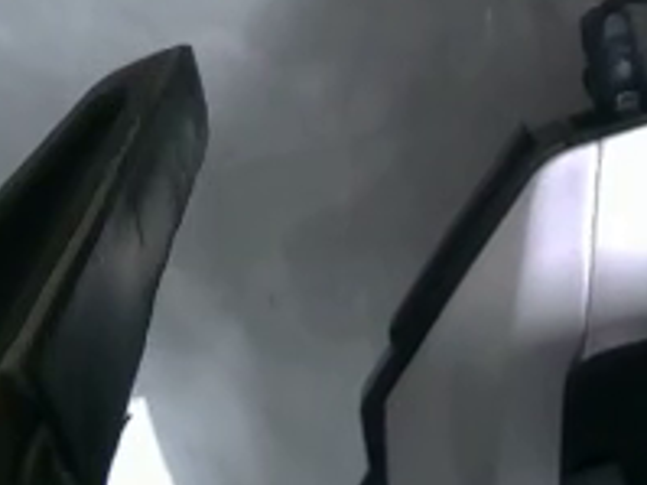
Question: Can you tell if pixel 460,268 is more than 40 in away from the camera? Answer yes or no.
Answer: No

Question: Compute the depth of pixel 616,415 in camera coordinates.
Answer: ~47.0 cm

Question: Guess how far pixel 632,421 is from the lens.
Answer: ~47.2 cm

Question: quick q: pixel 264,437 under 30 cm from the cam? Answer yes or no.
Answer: No

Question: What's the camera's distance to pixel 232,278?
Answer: ~72.5 cm

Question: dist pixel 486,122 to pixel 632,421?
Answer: ~25.5 cm

